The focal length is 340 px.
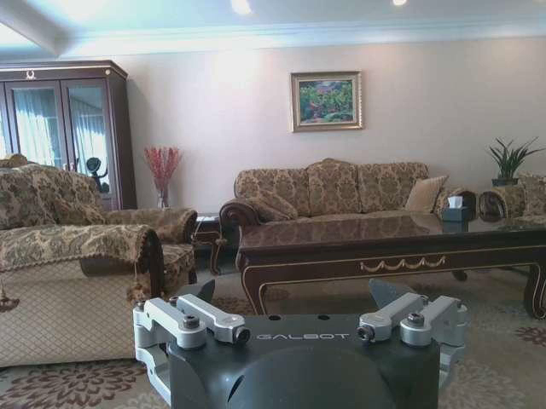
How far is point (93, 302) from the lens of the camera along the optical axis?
1481mm

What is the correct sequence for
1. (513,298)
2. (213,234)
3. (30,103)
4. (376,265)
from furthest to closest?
(30,103), (213,234), (513,298), (376,265)

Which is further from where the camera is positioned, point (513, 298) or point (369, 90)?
point (369, 90)

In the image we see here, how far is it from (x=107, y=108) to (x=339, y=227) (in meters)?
2.540

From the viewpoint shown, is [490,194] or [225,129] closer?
[490,194]

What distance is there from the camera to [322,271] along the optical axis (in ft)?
5.612

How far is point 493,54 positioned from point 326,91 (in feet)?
6.407

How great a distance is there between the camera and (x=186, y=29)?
3558 mm

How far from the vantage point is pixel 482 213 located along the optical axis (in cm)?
291.1

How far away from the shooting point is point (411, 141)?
3.792 metres

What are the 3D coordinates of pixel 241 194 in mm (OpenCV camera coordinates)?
(-336, -151, 3468)

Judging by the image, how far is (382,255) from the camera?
171.7 cm

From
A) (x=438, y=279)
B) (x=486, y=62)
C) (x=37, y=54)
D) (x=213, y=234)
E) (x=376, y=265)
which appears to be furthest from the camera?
(x=486, y=62)

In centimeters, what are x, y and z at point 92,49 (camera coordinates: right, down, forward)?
(-194.5, -170.9, 355.9)

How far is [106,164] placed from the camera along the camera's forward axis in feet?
10.870

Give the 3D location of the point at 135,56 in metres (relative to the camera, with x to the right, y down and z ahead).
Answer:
(-1.497, -1.645, 3.584)

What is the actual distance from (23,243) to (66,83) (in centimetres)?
248.3

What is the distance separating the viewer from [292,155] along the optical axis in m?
3.757

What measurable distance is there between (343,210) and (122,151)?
2.330 m

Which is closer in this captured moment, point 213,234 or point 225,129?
point 213,234

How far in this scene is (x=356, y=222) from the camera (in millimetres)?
2301

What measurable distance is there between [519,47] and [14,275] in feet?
16.394

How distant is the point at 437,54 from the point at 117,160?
3.618 metres
